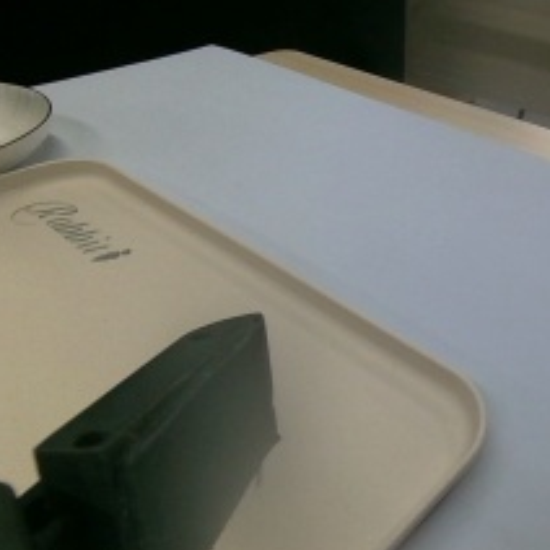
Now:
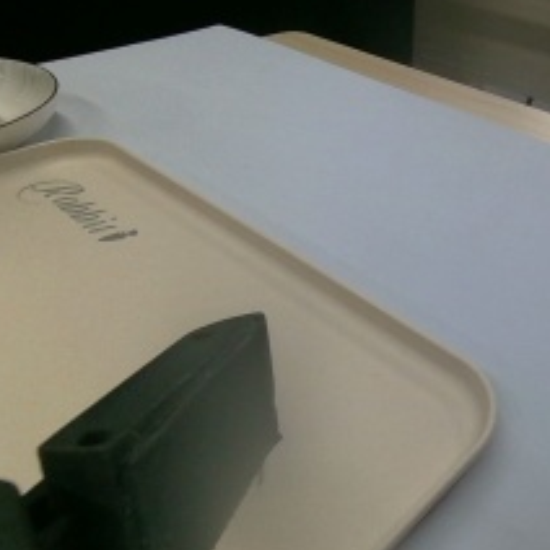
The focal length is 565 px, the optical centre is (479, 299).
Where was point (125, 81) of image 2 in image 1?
[119, 102]
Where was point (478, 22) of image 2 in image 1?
[469, 37]
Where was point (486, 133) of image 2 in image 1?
[476, 147]
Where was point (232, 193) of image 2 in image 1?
[224, 211]
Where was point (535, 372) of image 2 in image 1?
[526, 382]
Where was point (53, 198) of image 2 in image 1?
[47, 219]
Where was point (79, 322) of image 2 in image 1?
[73, 342]
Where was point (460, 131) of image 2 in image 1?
[450, 145]
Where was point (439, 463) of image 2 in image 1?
[431, 473]
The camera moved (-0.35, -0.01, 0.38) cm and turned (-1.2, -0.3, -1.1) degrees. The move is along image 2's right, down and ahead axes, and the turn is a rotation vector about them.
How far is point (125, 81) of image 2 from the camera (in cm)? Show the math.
Same point in image 1: (119, 102)
Lens distortion: small
With the camera's turn undone = (119, 102) rotated by (1.2, 0.3, 1.1) degrees = (124, 82)
Parallax in x = 124 - 125 = -1 px, too small to triangulate
Estimated depth: about 49.9 cm
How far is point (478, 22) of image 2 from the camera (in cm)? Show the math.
Same point in image 1: (469, 37)
Lens distortion: small
With the camera's turn undone = (469, 37) rotated by (1.2, 0.3, 1.1) degrees = (477, 22)
Parallax in x = 477 - 478 = -1 px, too small to triangulate
Estimated depth: about 160.0 cm
